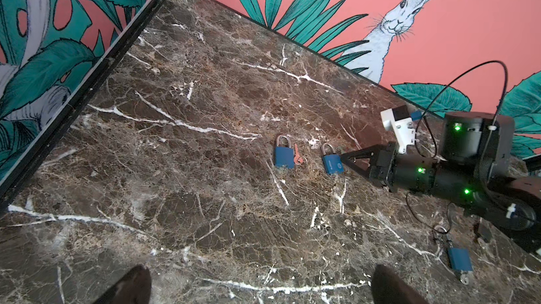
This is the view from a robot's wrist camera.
(1) How far in front of the end effector tip, along its axis, is the small padlock at (333,166)? Measure in inches.
Solution: 12.8 in
(2) You're trying to reach the small padlock at (333,166). Move left or right?
Solution: Right
